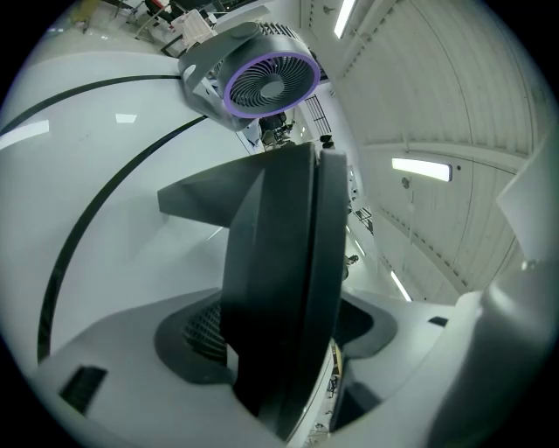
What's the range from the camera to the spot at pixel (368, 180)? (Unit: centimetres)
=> 317 centimetres.
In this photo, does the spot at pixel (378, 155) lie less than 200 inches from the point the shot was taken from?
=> yes
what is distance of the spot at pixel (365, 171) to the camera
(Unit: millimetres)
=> It's 3066 millimetres away.
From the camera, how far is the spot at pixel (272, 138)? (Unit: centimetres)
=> 266 centimetres, roughly.
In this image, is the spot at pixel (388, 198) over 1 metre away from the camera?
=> yes
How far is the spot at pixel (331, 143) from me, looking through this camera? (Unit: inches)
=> It's roughly 97 inches from the lens.
